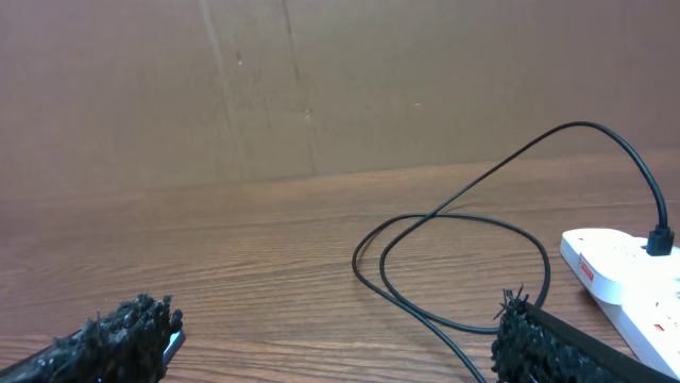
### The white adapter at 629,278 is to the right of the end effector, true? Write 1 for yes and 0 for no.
1

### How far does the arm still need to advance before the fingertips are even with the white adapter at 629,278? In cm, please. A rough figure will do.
approximately 13cm

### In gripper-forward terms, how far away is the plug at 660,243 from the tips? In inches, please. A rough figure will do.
approximately 6in

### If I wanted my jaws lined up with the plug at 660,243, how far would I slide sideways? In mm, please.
243mm right

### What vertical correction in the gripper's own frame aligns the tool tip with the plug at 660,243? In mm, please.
72mm down

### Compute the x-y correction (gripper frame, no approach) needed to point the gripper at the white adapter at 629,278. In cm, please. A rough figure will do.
22cm right, then 9cm down

